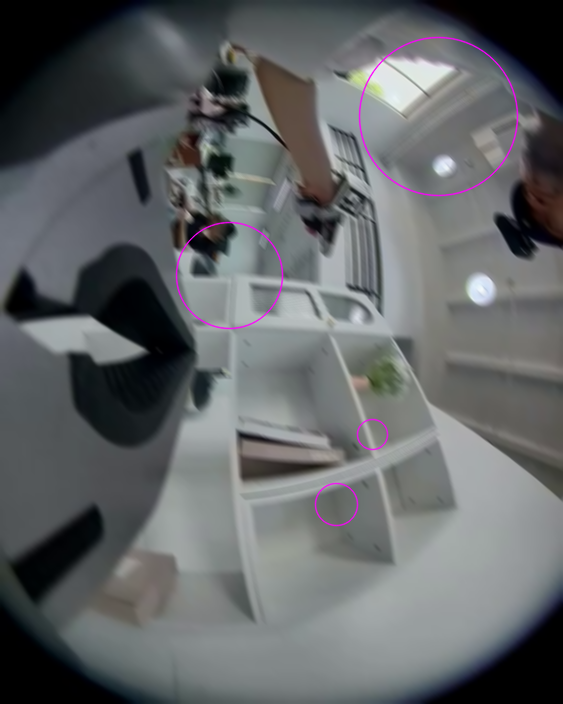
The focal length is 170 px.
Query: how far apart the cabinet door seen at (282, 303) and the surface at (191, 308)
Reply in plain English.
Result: About 41.1 cm.
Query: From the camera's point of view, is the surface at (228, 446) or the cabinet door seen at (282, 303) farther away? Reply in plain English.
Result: Probably the surface at (228, 446).
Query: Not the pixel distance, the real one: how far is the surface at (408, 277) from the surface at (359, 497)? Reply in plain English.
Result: Roughly 402.6 cm in a straight line.
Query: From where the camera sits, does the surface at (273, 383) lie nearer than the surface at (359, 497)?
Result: no
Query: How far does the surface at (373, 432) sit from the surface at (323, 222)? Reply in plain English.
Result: Close to 75.3 cm.
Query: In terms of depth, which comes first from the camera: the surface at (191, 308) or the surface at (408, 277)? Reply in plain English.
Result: The surface at (191, 308) is in front.
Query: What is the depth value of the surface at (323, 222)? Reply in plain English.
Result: 32.4 cm or so.
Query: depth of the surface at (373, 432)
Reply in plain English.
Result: Roughly 59.7 cm from the viewpoint.
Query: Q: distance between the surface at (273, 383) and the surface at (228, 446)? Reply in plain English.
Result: approx 69.2 cm
